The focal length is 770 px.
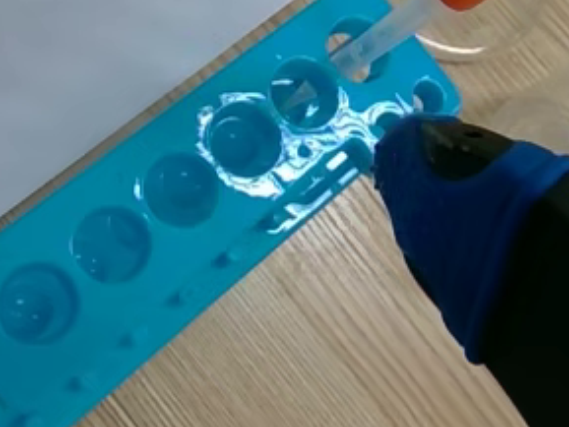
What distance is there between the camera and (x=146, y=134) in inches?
7.99

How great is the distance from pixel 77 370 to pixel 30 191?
0.271 feet

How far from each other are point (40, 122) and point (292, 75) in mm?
96

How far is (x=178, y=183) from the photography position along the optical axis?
0.678ft

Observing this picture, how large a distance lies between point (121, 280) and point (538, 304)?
0.404 ft

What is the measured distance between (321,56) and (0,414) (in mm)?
132

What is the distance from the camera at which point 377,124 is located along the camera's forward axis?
0.221 metres

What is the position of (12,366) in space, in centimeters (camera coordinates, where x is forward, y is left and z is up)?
(18.9, 6.7, -3.8)

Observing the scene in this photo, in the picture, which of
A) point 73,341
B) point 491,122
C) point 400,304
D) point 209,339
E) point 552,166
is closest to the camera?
point 552,166

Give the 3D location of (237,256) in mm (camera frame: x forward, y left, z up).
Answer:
(212, 13, -11)

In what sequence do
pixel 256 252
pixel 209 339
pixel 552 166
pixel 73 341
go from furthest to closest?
pixel 209 339 > pixel 256 252 > pixel 73 341 > pixel 552 166

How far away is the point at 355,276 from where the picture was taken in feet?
0.953

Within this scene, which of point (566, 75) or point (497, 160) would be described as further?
point (566, 75)

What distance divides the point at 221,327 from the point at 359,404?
56mm

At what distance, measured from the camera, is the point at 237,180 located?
0.208m

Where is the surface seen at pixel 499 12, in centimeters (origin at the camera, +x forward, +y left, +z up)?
(33.3, -9.1, 8.6)

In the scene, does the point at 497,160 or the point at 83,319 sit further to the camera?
the point at 83,319

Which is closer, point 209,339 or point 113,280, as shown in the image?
point 113,280

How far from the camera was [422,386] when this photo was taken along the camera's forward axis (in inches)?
11.55

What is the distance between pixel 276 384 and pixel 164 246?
0.093 meters

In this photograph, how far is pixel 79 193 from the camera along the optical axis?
0.197 metres

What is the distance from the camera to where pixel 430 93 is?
9.04 inches

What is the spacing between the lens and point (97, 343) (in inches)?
7.64
